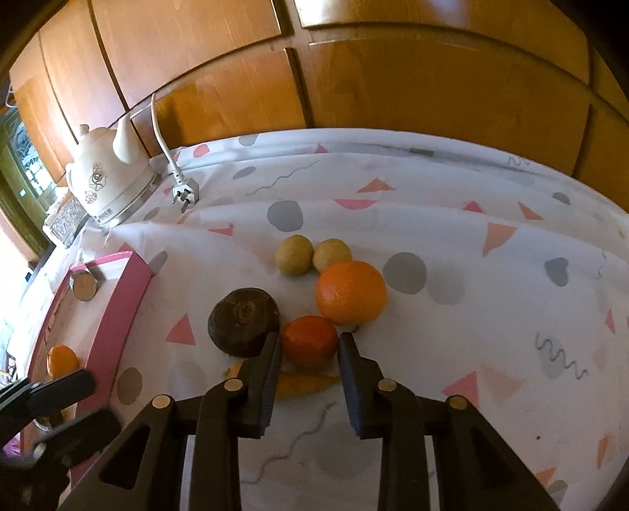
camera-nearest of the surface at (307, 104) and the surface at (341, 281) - the surface at (341, 281)
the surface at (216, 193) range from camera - 264 millimeters
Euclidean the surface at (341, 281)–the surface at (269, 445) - 96 millimeters
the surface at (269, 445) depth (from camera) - 104 millimeters
